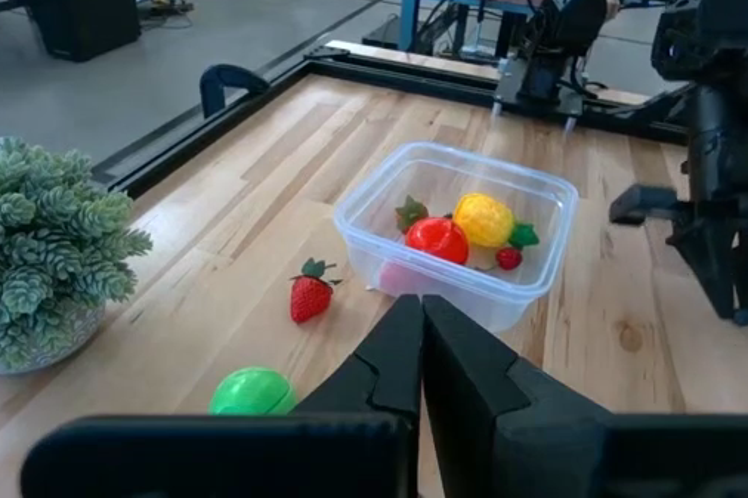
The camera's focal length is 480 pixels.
Camera view: the red tomato at (x=435, y=237) left or right of the gripper?
=> right
What side-to-side motion aligns the claw with the small red berry at (x=507, y=254) in mm? Roughly is fine.
=> right by 97 mm
Along the gripper's pointing direction, how far is the fingertip plane from the strawberry at (x=311, y=297) in mm? Roughly is fine.
=> roughly 231 mm
By how much, and which way, is the strawberry at (x=311, y=297) off to the side of the gripper in mm? Roughly is fine.
=> left by 67 mm
How far is the small red berry at (x=507, y=254) beyond where the jaws currently end, along the gripper axis in mm? Roughly is fine.
=> roughly 297 mm
